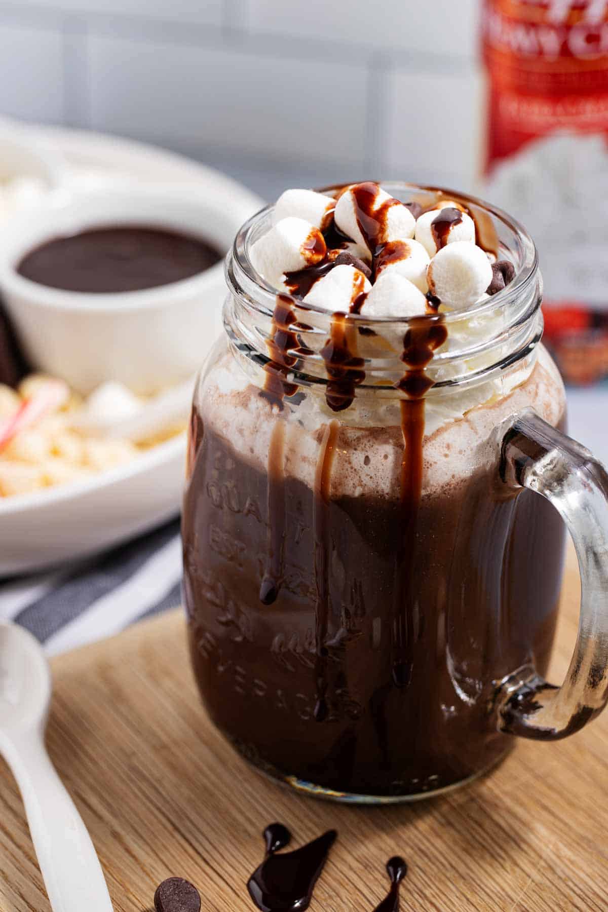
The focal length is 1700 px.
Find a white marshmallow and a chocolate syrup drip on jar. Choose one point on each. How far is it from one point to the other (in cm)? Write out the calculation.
White marshmallow: pixel (393, 222), depth ≈ 37.7 cm
Chocolate syrup drip on jar: pixel (411, 472), depth ≈ 36.7 cm
Offset across the image ≈ 5.5 cm
Depth offset = 37.7 − 36.7 = 1.0 cm
Distance = √(offset across the image² + depth offset²) = √(5.5² + 1.0²) = 5.6 cm
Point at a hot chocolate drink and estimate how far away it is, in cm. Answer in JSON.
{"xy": [370, 508], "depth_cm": 37.0}
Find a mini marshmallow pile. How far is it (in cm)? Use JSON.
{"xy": [376, 254], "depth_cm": 37.6}
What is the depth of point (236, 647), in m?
0.41
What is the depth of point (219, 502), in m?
0.40
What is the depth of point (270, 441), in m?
0.38
